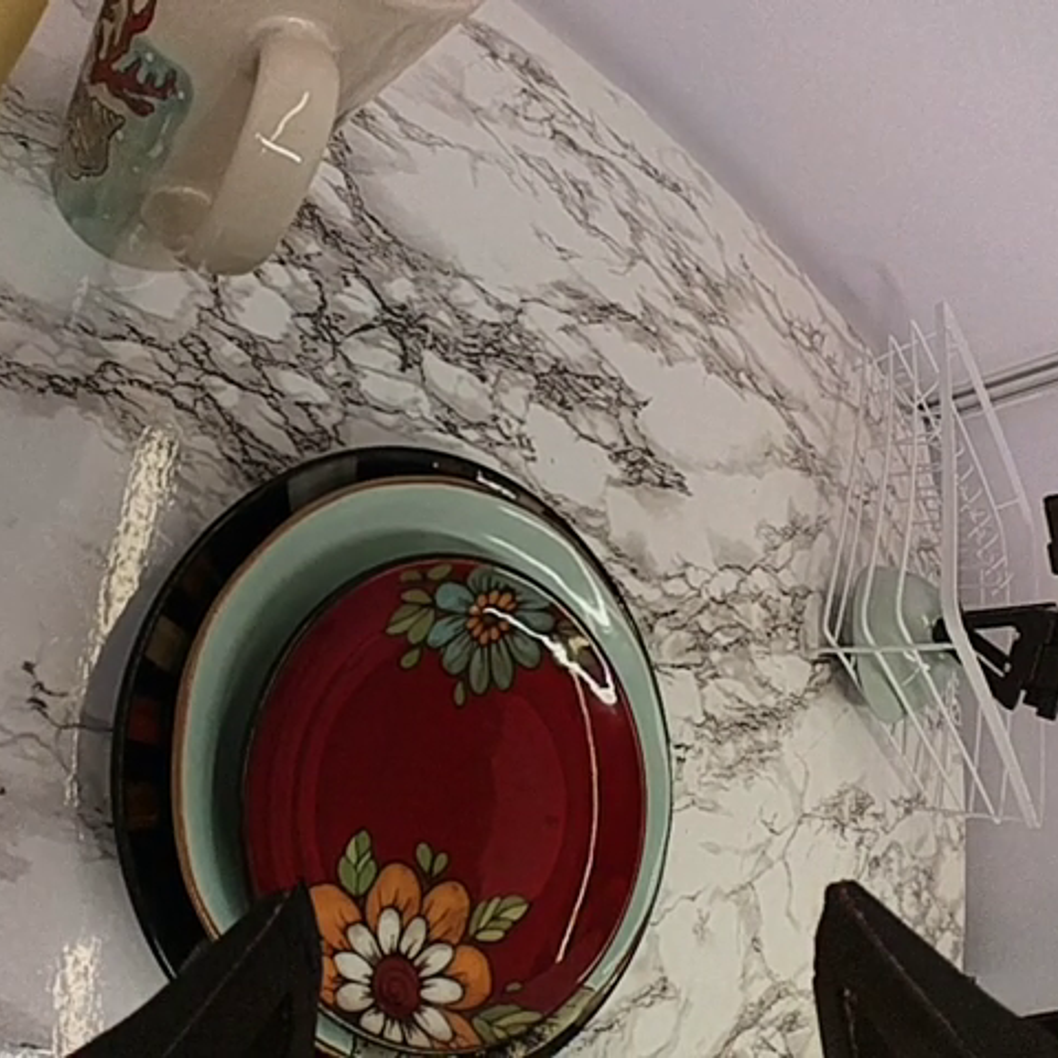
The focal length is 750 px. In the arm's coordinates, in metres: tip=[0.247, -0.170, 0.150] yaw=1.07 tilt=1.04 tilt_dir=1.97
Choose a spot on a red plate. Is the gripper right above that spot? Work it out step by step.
Red plate: at (444, 770)
Going straight down, the gripper lands at: (250, 851)
Offset right in the image: about 0.068 m
Offset up in the image: about 0.024 m
Image right, in the arm's axes = (cos(yaw), sin(yaw)) = (cos(1.07), sin(1.07)) = (0.480, 0.877)
Image up, in the arm's axes = (-sin(yaw), cos(yaw)) = (-0.877, 0.480)
Move = offset right * image right + offset up * image up = 0.068 * (0.480, 0.877) + 0.024 * (-0.877, 0.480) = (0.012, 0.071) m
Target = tip + move = (0.247, -0.170) + (0.012, 0.071) = (0.259, -0.099) m
Length of the move = sqrt(0.012^2 + 0.071^2) = 0.072 m
Lined up (within 0.02 m)? 0.072 >= 0.02, so no
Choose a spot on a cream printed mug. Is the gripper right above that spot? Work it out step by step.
Cream printed mug: at (208, 104)
Going straight down, the gripper lands at: (250, 851)
Offset right in the image: about -0.058 m
Offset up in the image: about 0.167 m
Image right, in the arm's axes = (cos(yaw), sin(yaw)) = (cos(1.07), sin(1.07)) = (0.480, 0.877)
Image up, in the arm's axes = (-sin(yaw), cos(yaw)) = (-0.877, 0.480)
Move = offset right * image right + offset up * image up = -0.058 * (0.480, 0.877) + 0.167 * (-0.877, 0.480) = (-0.174, 0.029) m
Target = tip + move = (0.247, -0.170) + (-0.174, 0.029) = (0.073, -0.141) m
Length of the move = sqrt((-0.174)^2 + 0.029^2) = 0.176 m
Lined up (within 0.02 m)? 0.176 >= 0.02, so no
